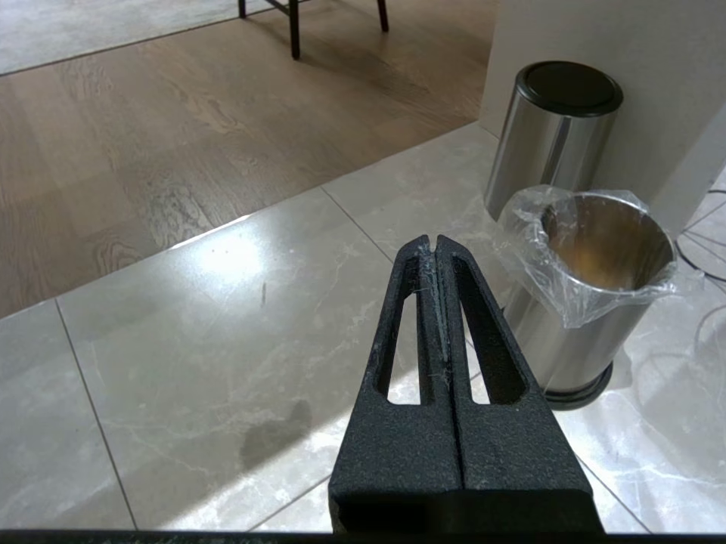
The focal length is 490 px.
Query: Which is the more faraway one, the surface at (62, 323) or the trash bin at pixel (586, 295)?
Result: the surface at (62, 323)
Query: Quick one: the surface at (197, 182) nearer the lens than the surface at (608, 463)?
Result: no
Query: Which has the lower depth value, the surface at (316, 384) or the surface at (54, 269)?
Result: the surface at (316, 384)
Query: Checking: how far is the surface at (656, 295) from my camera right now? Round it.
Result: 59 cm
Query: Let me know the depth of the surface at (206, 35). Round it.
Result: 182 cm
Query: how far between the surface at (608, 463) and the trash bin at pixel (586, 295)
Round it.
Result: 34 cm
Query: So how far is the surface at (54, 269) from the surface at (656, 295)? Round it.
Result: 111 cm
